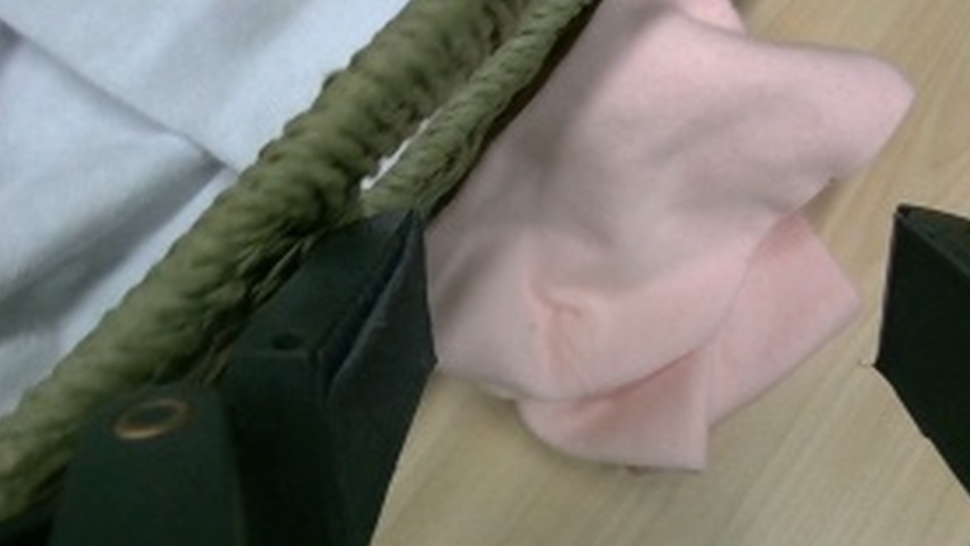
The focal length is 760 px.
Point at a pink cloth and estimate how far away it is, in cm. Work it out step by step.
Pixel: (639, 285)
Edges: (529, 421), (811, 45)
Apparent size = sqrt((811 - 529)**2 + (421 - 45)**2) = 470 px
Actual size ~ 11.0 cm
Distance = focal length * actual size / apparent size = 760 * 11.0 / 470 = 17.8 cm
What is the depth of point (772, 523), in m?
0.202
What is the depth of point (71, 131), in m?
0.158
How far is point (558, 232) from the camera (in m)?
0.170
